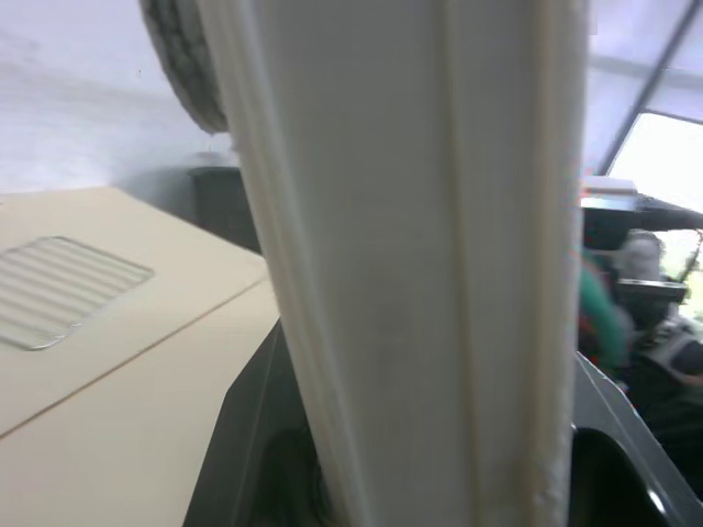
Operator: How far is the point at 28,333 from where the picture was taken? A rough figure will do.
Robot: Approximately 40 centimetres.
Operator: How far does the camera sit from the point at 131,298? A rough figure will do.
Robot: Depth: 50 centimetres.
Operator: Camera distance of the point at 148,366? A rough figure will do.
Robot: Depth: 42 centimetres.
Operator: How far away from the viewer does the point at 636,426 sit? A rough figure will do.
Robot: Depth: 7 centimetres.
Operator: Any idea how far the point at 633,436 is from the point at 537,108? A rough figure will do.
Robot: 5 centimetres
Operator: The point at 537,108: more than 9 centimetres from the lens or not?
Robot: no
